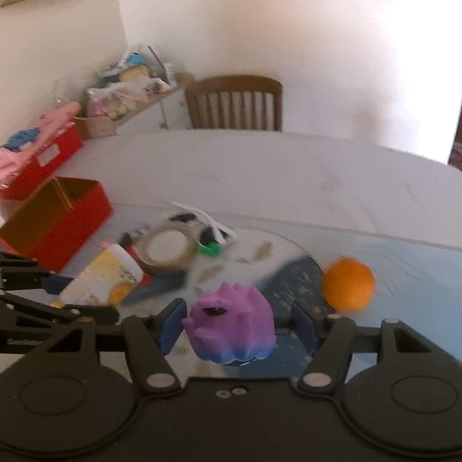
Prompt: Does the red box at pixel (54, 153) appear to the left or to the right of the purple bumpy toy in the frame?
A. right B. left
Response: B

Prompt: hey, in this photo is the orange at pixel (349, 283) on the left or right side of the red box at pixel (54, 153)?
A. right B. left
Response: A

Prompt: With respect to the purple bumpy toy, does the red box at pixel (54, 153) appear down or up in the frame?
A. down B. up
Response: B

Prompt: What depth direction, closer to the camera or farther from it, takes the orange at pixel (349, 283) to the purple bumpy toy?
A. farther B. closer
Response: B

